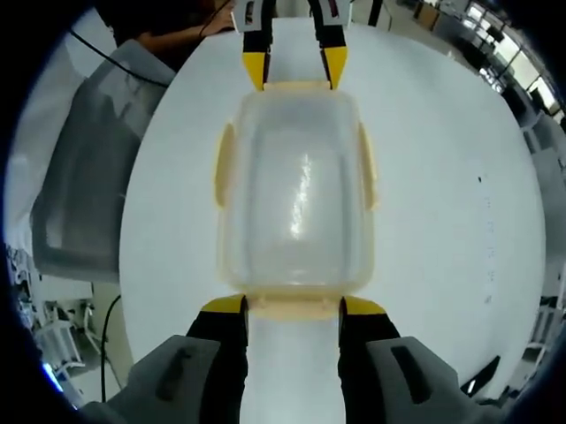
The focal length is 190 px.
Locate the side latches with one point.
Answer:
[225, 169]

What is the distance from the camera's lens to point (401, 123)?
210mm

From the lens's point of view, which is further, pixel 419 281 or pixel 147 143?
pixel 147 143

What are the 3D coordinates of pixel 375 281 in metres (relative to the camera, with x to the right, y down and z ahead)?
(0.089, 0.070, 0.175)

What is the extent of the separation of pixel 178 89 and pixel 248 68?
23.5 centimetres

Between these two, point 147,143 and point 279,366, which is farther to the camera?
point 147,143

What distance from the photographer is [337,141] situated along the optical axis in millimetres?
195

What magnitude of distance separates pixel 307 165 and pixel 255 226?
0.274 feet

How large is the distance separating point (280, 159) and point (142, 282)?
24.2 cm

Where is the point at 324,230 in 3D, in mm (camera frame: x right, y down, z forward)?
(33, 15, 183)

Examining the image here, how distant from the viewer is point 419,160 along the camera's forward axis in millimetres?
198

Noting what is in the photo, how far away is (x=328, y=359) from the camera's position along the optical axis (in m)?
0.160

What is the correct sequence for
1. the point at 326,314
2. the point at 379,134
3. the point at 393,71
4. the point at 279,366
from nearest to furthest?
the point at 326,314 < the point at 279,366 < the point at 379,134 < the point at 393,71

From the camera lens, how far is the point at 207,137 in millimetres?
215

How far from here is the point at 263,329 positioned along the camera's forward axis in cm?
17.0

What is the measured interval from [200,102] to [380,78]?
0.301 metres

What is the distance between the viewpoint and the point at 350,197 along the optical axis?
0.186 m

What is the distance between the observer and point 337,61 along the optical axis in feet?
0.382
